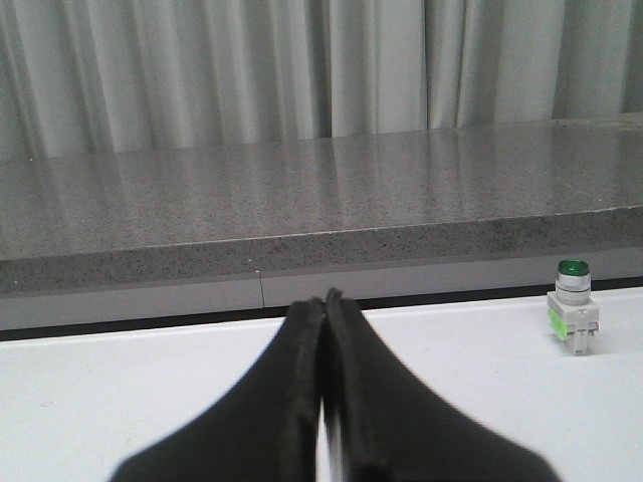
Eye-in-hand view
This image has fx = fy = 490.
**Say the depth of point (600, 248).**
About 53.1 cm

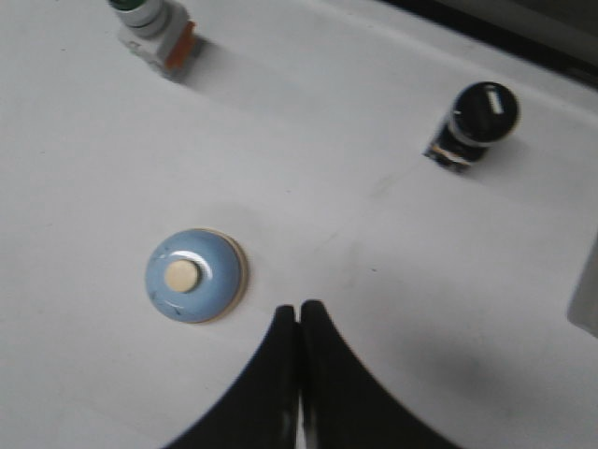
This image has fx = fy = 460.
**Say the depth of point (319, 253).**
About 31.1 cm

